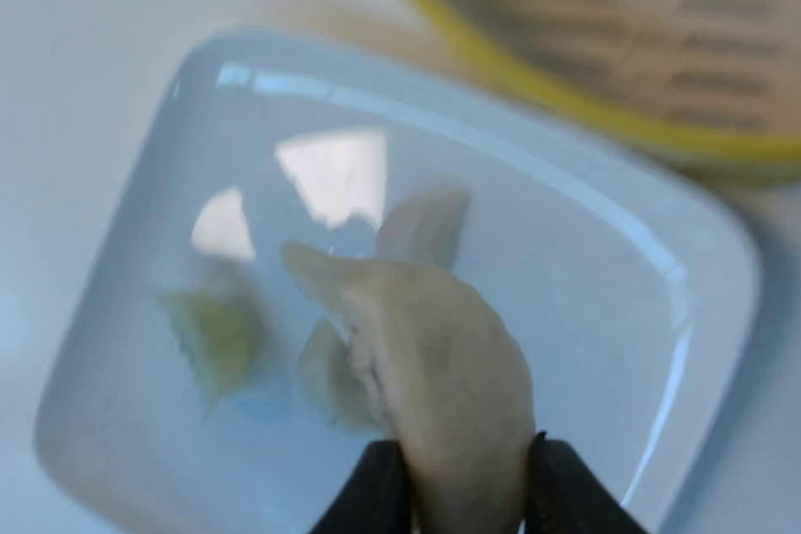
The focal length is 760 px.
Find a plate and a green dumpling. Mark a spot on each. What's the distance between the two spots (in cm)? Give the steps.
Plate: pixel (307, 131), depth ≈ 29.8 cm
Green dumpling: pixel (217, 327), depth ≈ 29.2 cm
Gap across the image ≈ 8.3 cm
Depth gap = 29.8 - 29.2 = 0.6 cm
Total distance = √(gap across the image² + depth gap²) = √(8.3² + 0.6²) = 8.3 cm
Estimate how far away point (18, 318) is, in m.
0.342
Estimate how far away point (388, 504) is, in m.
0.094
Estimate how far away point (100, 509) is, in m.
0.318
